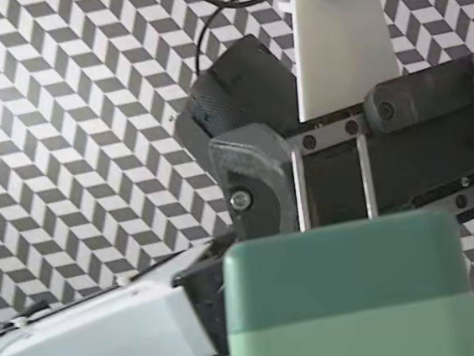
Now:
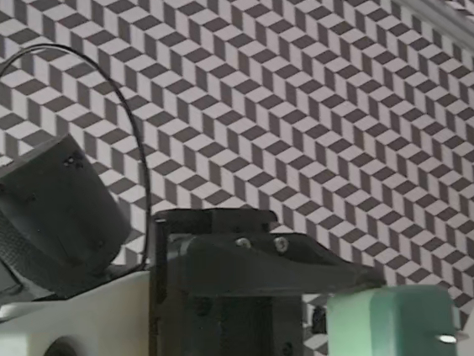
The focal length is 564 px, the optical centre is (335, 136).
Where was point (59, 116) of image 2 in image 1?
out of view
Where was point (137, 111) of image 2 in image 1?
out of view
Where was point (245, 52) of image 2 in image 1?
out of view
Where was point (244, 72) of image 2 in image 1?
out of view
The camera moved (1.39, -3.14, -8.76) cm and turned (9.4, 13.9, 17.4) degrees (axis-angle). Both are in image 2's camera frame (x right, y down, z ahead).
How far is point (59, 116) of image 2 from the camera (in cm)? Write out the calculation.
Match in image 1: out of view, so can't triangulate
Depth by eye ≈ 73.5 cm
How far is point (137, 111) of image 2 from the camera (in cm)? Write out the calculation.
Match in image 1: out of view, so can't triangulate
Depth by eye ≈ 76.2 cm
